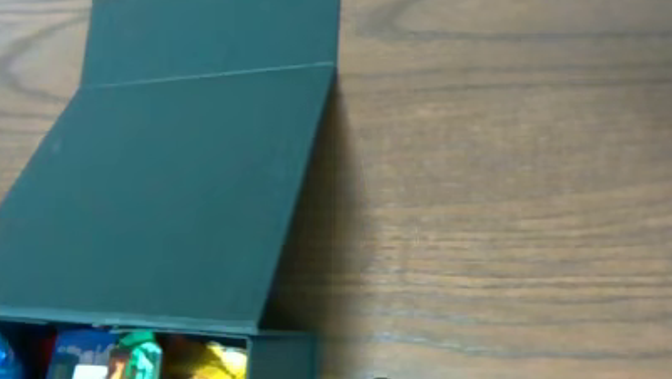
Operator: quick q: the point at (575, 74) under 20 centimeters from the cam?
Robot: No
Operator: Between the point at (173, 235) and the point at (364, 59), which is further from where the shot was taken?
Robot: The point at (364, 59)
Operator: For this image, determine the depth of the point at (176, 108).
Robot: Approximately 36.6 centimeters
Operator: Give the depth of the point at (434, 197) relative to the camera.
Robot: Approximately 31.0 centimeters
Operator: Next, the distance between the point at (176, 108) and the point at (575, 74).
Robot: Approximately 24.7 centimeters
